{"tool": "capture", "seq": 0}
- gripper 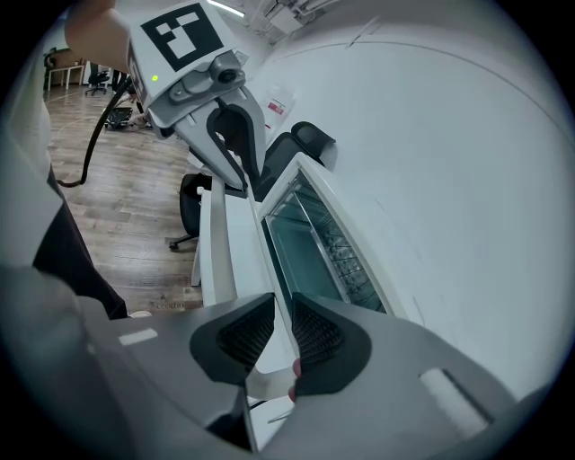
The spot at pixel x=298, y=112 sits 1057 mm from the camera.
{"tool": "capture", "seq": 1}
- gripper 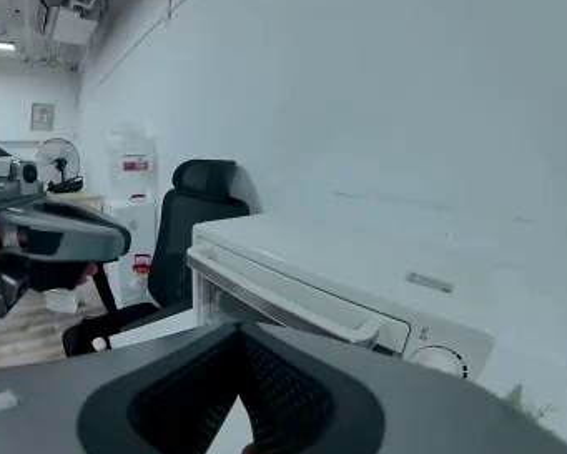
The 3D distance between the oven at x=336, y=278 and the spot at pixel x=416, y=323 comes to 86 mm.
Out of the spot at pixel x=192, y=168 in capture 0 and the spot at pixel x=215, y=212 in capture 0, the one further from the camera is the spot at pixel x=192, y=168 in capture 0.
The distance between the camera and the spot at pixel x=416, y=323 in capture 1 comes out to 206 mm.
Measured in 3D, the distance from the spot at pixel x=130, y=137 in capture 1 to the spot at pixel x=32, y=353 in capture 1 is 1538 mm.
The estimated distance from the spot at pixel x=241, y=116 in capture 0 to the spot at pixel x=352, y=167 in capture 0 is 688 mm.
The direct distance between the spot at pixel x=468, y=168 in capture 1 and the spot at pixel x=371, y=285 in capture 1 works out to 481 mm.
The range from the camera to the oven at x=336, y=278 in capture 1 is 257 mm.
